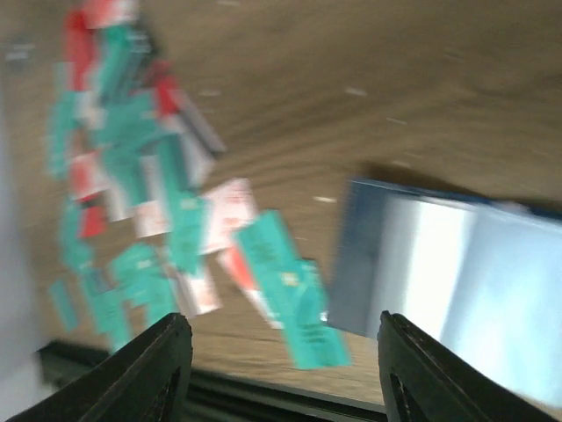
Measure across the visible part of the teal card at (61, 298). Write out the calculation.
Actual size ≈ 8.7 cm
Edges: (54, 282), (74, 328)
Size in the image = √((74 - 54)² + (328 - 282)²) = 50 px
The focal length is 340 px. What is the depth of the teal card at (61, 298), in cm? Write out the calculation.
Distance = focal length · actual size / size in the image = 340 · 8.7 / 50 = 59.2 cm
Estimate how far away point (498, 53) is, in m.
0.184
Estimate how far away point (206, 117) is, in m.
0.319
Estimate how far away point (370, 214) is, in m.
0.215
